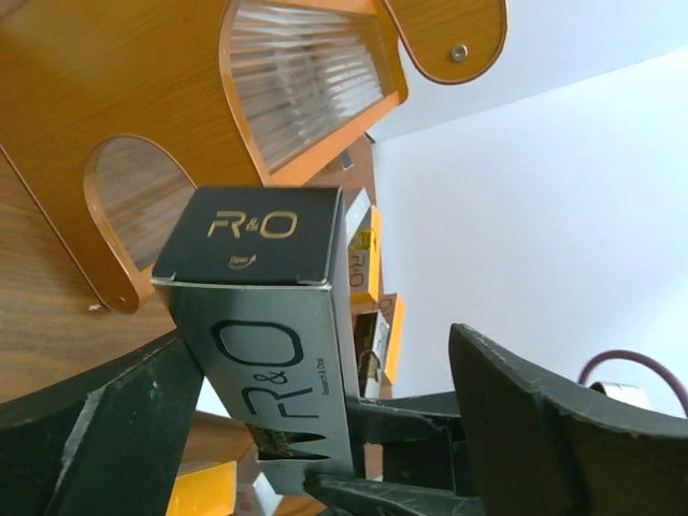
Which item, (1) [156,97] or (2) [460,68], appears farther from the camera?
(1) [156,97]

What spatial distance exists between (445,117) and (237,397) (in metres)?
0.951

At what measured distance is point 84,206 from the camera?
27.3cm

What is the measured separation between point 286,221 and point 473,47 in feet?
0.395

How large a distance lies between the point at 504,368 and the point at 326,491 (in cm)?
14.5

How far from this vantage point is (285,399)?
0.474 ft

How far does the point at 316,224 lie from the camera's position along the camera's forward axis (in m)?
0.105

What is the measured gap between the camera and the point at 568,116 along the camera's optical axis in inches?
34.50

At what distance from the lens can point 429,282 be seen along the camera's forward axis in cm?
92.5

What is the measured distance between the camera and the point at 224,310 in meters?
0.105

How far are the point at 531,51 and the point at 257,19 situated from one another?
668 millimetres

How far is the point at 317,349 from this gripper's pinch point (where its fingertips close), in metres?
0.031

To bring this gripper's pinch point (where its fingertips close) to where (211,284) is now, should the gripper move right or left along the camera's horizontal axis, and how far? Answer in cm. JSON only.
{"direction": "left", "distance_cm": 2.4}

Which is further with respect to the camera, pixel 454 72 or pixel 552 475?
pixel 454 72

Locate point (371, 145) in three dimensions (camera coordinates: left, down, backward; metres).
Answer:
(-0.052, -0.294, -1.064)

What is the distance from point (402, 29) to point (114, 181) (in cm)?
26.9

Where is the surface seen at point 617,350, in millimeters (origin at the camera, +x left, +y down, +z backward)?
(-460, 154, -716)

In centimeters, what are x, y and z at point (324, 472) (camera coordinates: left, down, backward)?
(1.3, 10.4, -20.6)

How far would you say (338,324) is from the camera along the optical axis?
0.110m

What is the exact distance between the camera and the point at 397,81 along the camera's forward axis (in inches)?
24.63

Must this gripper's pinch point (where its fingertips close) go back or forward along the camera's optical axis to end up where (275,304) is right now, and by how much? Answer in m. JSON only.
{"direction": "back", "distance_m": 0.046}

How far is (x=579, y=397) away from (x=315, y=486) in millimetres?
160

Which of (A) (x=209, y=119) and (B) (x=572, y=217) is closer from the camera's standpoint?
(A) (x=209, y=119)

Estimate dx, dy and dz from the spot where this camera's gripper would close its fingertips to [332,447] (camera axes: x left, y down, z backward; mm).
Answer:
(0, 55, -30)

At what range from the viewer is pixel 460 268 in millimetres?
902

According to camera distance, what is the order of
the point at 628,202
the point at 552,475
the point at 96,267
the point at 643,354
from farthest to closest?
the point at 628,202 → the point at 643,354 → the point at 96,267 → the point at 552,475

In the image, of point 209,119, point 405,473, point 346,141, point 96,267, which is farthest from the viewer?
point 346,141
